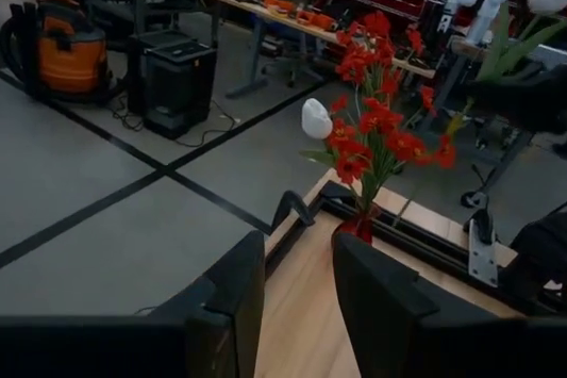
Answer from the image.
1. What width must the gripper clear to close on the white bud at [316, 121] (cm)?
I'd put it at 4.2 cm.
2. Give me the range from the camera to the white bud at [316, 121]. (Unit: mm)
About 375 mm.
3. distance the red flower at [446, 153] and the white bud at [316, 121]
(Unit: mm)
About 150 mm.
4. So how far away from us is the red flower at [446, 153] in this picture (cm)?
I'd say 38.2 cm.
